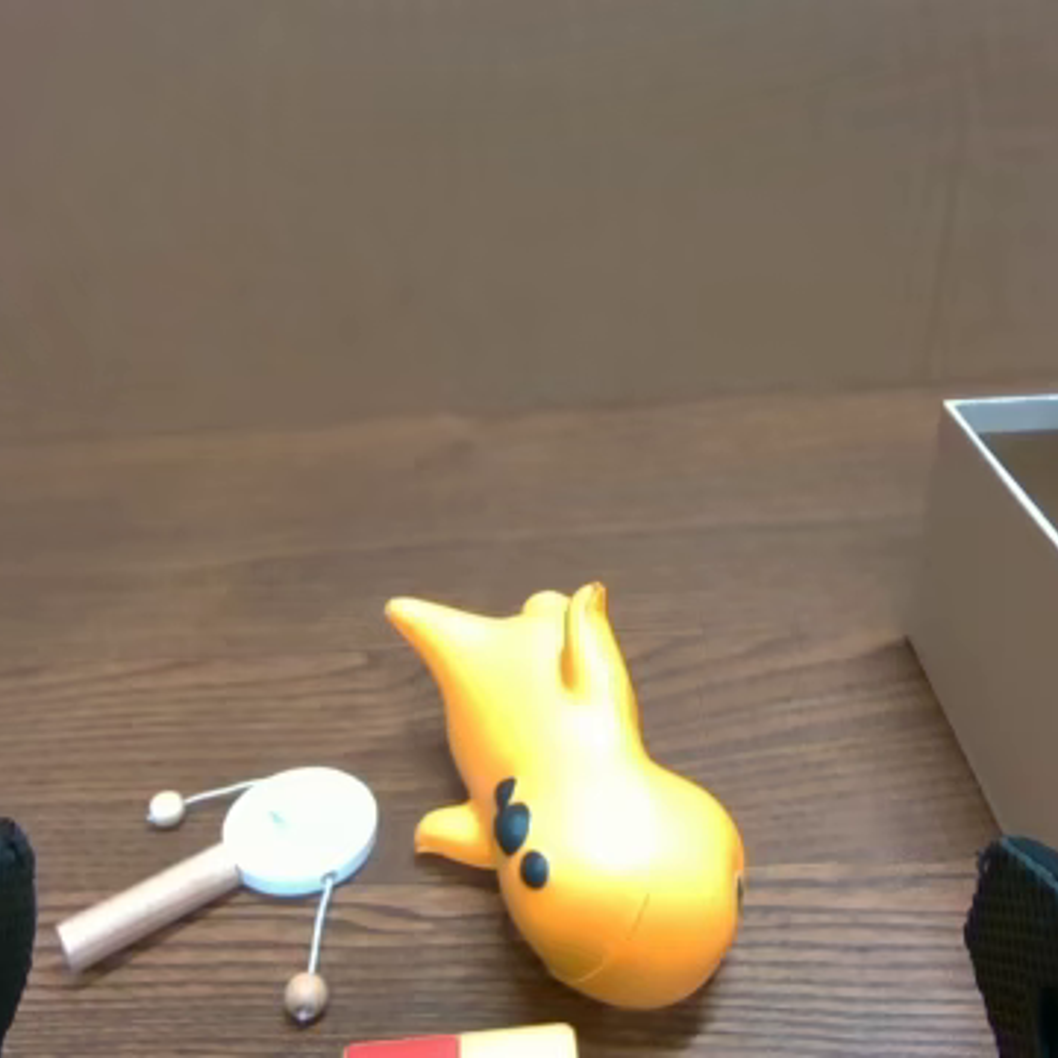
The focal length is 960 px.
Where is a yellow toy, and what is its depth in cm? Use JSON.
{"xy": [603, 836], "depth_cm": 23.6}
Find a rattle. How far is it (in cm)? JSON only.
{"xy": [304, 818], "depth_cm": 31.2}
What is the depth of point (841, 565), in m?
0.435
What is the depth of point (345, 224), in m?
0.553
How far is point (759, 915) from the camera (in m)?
0.281
